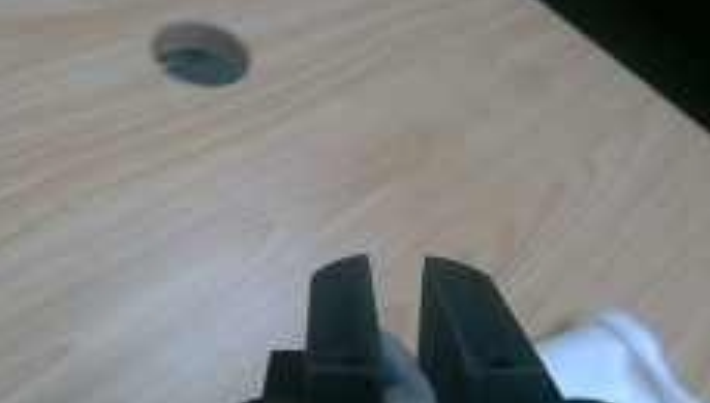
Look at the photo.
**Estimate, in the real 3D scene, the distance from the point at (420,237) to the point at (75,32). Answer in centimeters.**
about 19.4 cm

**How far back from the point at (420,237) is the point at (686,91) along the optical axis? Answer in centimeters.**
about 18.9 cm

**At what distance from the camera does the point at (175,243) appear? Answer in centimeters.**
about 26.8 cm

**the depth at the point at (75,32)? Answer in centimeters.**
about 33.0 cm

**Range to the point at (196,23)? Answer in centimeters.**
about 36.0 cm

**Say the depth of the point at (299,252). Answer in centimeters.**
about 28.4 cm

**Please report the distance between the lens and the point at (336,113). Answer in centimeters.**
about 34.8 cm

